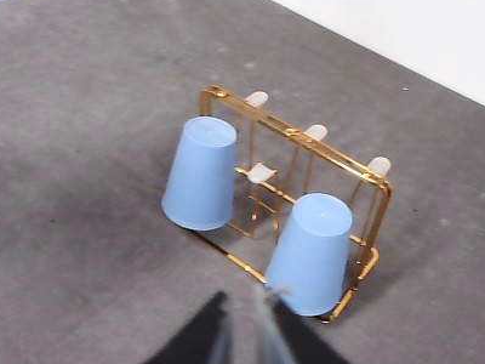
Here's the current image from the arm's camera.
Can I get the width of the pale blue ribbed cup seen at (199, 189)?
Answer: about 6.4 centimetres
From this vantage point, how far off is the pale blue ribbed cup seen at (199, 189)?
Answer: about 54.9 centimetres
